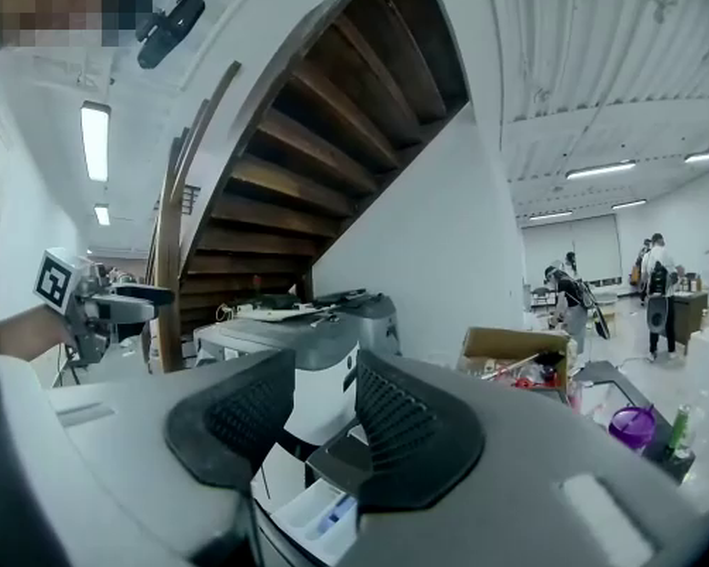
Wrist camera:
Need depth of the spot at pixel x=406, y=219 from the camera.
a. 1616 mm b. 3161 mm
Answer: a. 1616 mm
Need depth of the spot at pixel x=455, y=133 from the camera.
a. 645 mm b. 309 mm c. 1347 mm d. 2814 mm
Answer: c. 1347 mm
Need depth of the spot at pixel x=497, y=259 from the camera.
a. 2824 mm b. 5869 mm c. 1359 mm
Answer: c. 1359 mm
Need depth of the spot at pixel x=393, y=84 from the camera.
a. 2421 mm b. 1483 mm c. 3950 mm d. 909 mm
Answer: d. 909 mm
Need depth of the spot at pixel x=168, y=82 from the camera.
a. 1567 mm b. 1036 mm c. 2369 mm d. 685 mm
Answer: d. 685 mm
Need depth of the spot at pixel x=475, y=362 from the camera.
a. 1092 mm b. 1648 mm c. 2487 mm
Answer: a. 1092 mm
